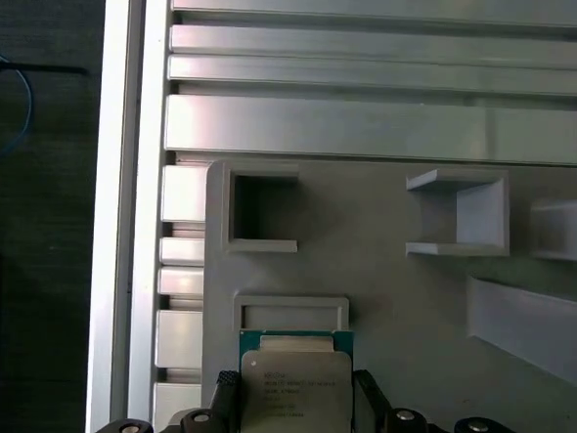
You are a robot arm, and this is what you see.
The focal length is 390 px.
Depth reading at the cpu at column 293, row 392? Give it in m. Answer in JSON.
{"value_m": 0.136}

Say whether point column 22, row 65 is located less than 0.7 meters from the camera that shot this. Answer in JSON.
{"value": false}

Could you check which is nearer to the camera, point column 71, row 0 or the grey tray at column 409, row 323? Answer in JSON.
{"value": "grey tray at column 409, row 323"}

